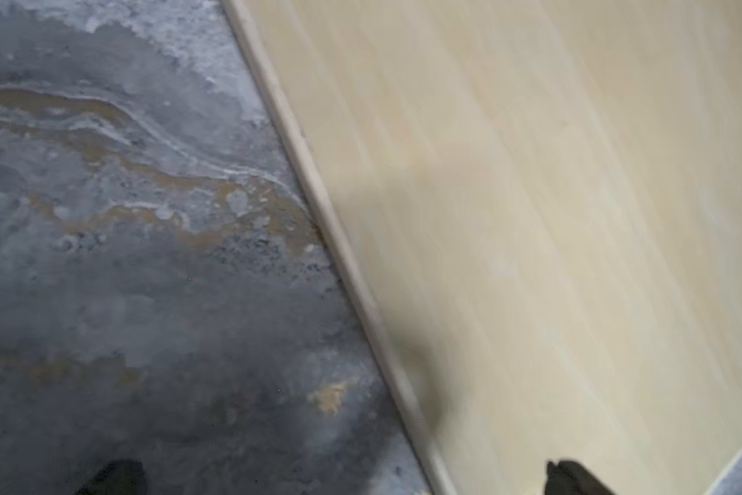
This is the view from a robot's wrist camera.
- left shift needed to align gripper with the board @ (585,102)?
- No.
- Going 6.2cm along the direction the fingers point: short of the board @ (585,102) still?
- Yes.
